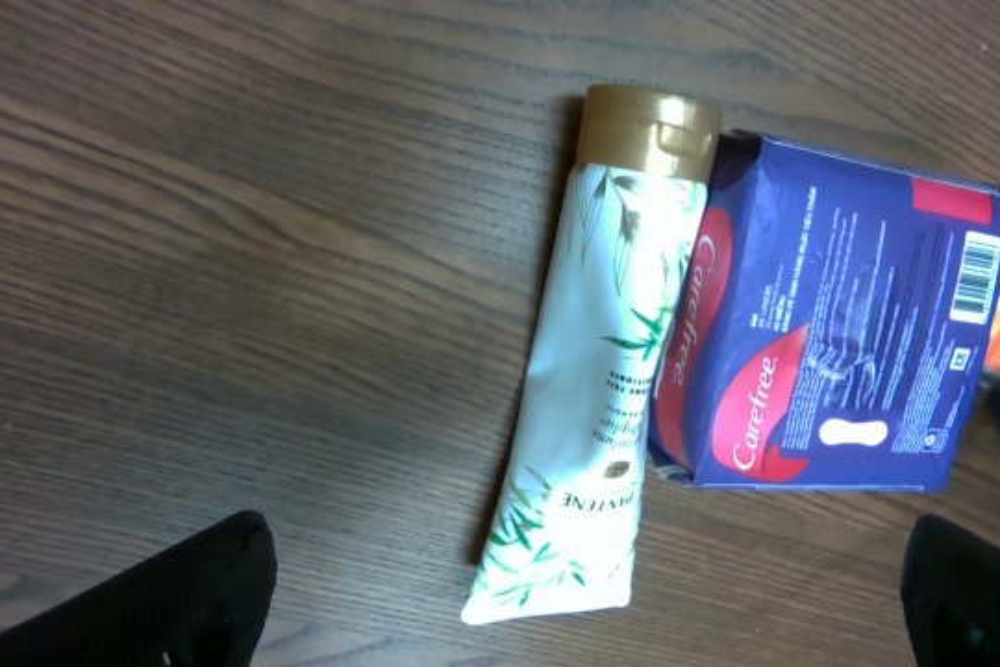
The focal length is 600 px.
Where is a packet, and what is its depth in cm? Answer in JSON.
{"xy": [813, 391], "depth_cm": 21.1}
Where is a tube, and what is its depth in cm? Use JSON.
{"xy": [560, 553], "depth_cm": 22.9}
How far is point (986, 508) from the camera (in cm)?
32.2
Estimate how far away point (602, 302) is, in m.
0.200
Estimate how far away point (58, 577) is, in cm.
21.9
